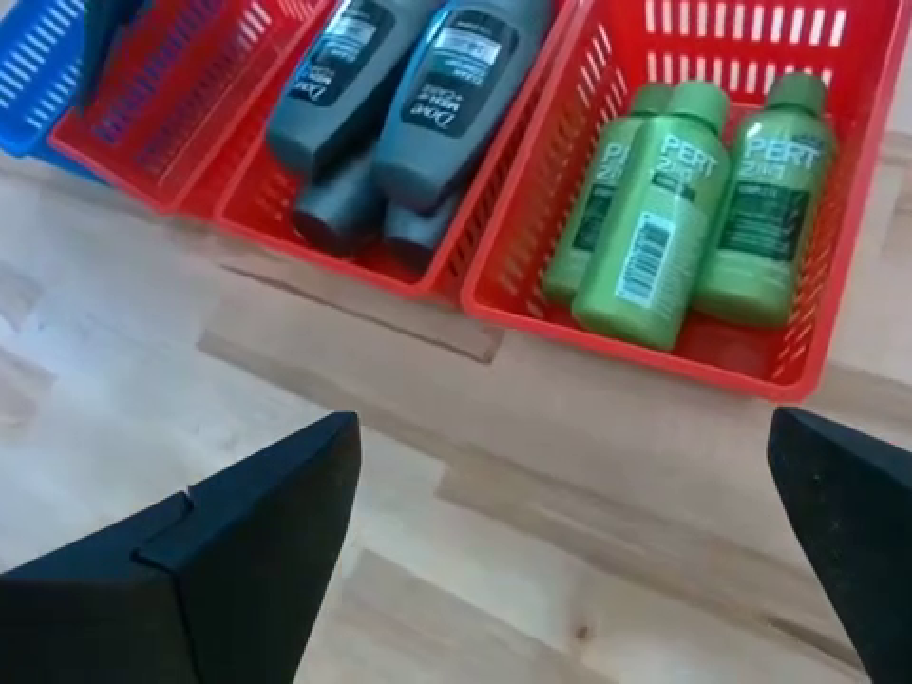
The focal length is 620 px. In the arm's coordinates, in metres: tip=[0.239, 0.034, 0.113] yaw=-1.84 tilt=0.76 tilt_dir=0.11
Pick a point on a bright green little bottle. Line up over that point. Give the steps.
Bright green little bottle: at (783, 151)
Going straight down, the gripper lands at: (670, 504)
Error right in the image ~ 0.054 m
Error up in the image ~ 0.127 m
Image right, in the arm's axes = (cos(yaw), sin(yaw)) = (cos(-1.84), sin(-1.84)) = (-0.266, -0.964)
Image up, in the arm's axes = (-sin(yaw), cos(yaw)) = (0.964, -0.266)
Move = error right * image right + error up * image up = 0.054 * (-0.266, -0.964) + 0.127 * (0.964, -0.266) = (0.108, -0.086) m
Goal = tip + move = (0.239, 0.034) + (0.108, -0.086) = (0.347, -0.052) m
Distance to move = sqrt(0.108**2 + (-0.086)**2) = 0.138 m
Lined up to begin with (within 0.02 m)? 0.138 >= 0.02, so no
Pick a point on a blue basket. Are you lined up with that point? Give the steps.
Blue basket: at (12, 92)
Going straight down, the gripper lands at: (670, 504)
Error right in the image ~ -0.366 m
Error up in the image ~ 0.244 m
Image right, in the arm's axes = (cos(yaw), sin(yaw)) = (cos(-1.84), sin(-1.84)) = (-0.266, -0.964)
Image up, in the arm's axes = (-sin(yaw), cos(yaw)) = (0.964, -0.266)
Move = error right * image right + error up * image up = -0.366 * (-0.266, -0.964) + 0.244 * (0.964, -0.266) = (0.333, 0.288) m
Goal = tip + move = (0.239, 0.034) + (0.333, 0.288) = (0.572, 0.322) m
Distance to move = sqrt(0.333**2 + 0.288**2) = 0.440 m
Lined up (within 0.02 m)? 0.440 >= 0.02, so no
